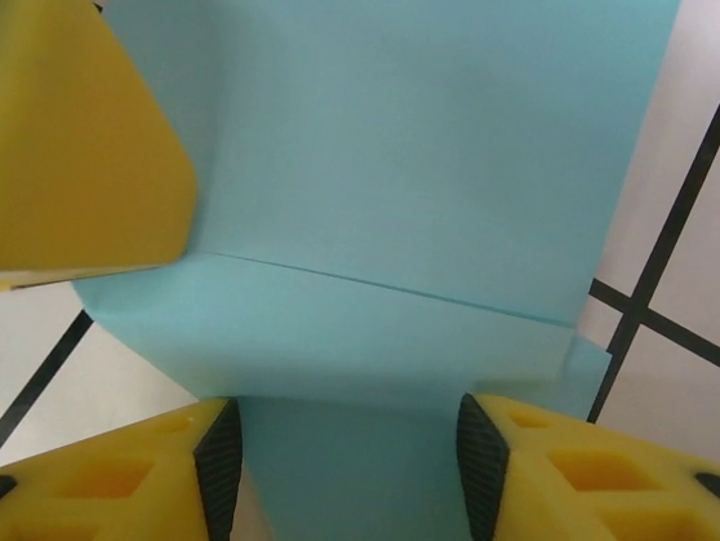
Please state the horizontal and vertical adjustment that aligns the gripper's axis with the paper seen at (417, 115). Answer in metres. right: 0.013m, up: 0.049m
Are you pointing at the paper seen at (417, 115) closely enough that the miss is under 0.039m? no
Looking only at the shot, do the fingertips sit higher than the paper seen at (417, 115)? no
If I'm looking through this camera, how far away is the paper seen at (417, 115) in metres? about 0.102m
